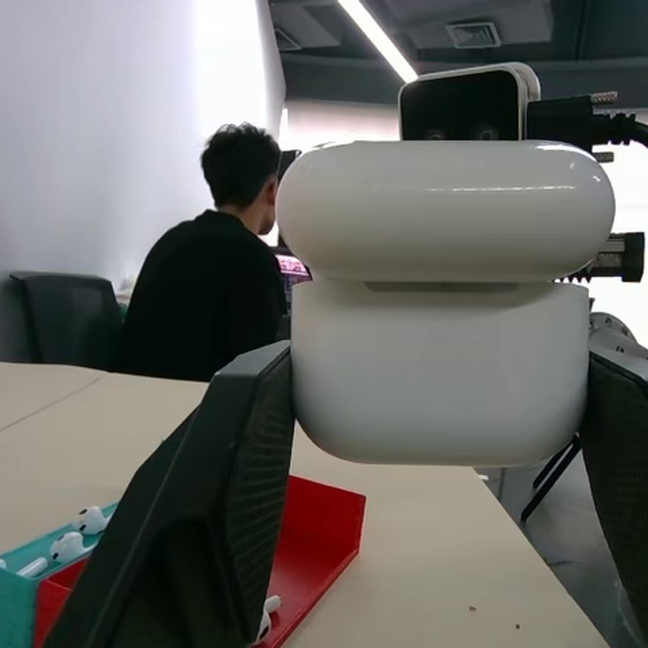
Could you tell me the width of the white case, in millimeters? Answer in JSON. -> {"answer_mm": 49}
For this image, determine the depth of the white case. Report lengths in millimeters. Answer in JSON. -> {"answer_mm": 86}
